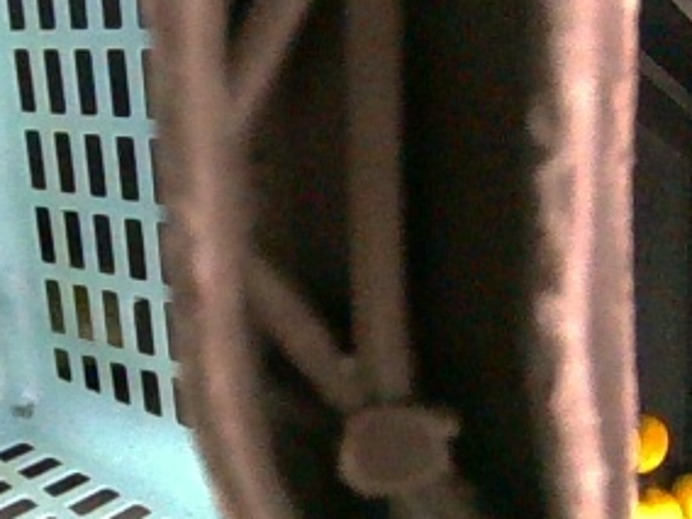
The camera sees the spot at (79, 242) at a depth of 32.4 cm.
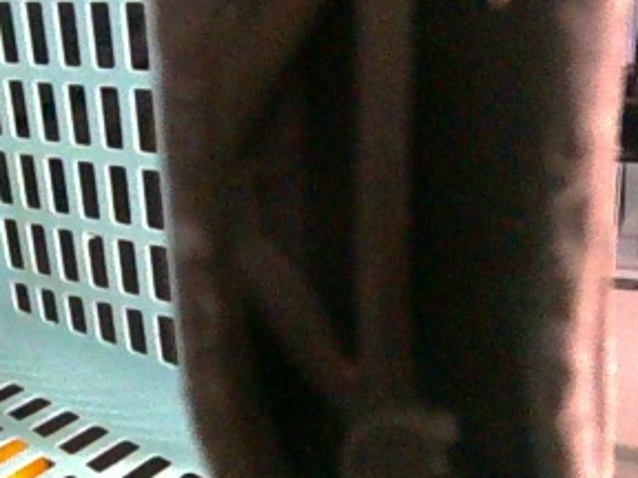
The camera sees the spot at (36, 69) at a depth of 30.9 cm.
